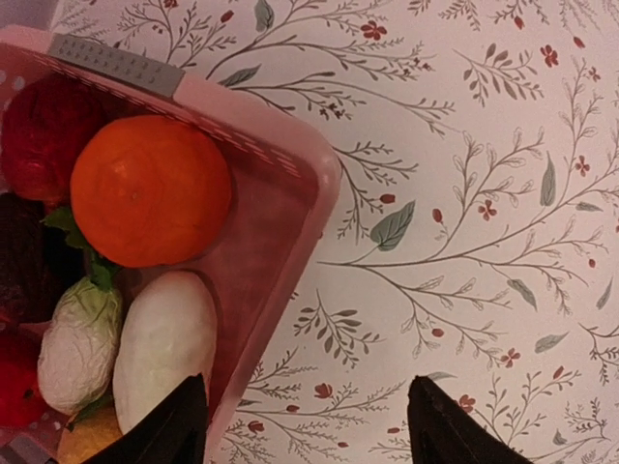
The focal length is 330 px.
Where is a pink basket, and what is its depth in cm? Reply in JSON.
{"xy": [295, 200], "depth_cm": 18.1}
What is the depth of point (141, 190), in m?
0.127
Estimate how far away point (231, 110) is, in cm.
10.0
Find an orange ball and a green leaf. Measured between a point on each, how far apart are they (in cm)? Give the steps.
Orange ball: pixel (151, 184), depth ≈ 12.7 cm
Green leaf: pixel (388, 232), depth ≈ 18.2 cm
Offset across the image ≈ 11.3 cm
Depth offset = 18.2 - 12.7 = 5.5 cm
Straight-line distance = √(offset across the image² + depth offset²) = √(11.3² + 5.5²) = 12.6 cm
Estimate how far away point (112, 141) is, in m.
0.126
